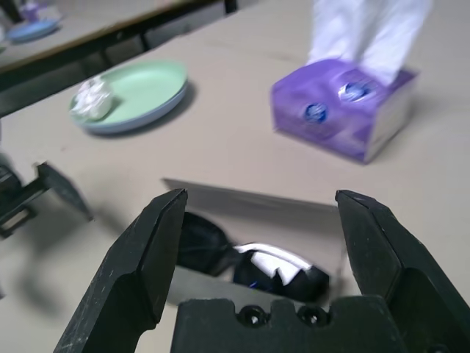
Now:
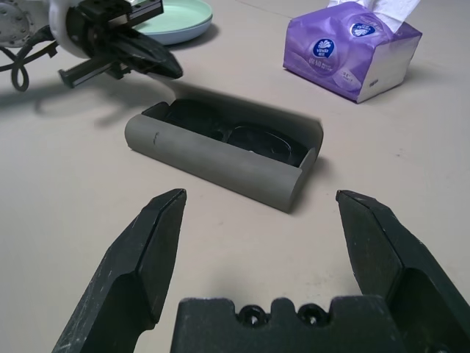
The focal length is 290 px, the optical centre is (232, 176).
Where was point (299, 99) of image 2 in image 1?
[301, 174]
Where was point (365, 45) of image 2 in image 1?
[362, 110]
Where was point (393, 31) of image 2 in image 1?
[388, 83]
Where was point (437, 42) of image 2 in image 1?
[426, 52]
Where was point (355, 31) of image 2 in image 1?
[346, 94]
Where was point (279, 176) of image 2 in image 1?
hidden
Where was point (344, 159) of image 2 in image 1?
hidden
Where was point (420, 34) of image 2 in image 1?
[417, 74]
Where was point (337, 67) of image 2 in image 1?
[335, 132]
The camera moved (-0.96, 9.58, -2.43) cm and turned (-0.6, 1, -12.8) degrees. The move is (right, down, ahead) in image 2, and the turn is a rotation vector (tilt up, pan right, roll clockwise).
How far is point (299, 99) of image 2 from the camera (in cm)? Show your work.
Match in image 1: (301, 174)
Lens distortion: small
With the camera's turn undone = (301, 174) rotated by (0.6, -1, 12.8) degrees = (295, 186)
Shift in y = 186 - 99 = 87 px
Pixels from centre = 186 - 176 = 10 px
Depth = (focal length × move down - pixels from centre × move ahead) / shift = (290 × 9.58 - 10 × (-2.43)) / 87 = (2778.2 - (-24.3)) / 87 = 2802.5 / 87 = 32.2 cm
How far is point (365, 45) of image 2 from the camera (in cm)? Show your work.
Match in image 1: (362, 110)
Lens distortion: small
With the camera's turn undone = (362, 110) rotated by (0.6, -1, 12.8) degrees = (368, 137)
Shift in y = 137 - 45 = 92 px
Pixels from centre = 137 - 176 = -39 px
Depth = (focal length × move down - pixels from centre × move ahead) / shift = (290 × 9.58 - (-39) × (-2.43)) / 92 = (2778.2 - 94.77) / 92 = 2683.43 / 92 = 29.2 cm
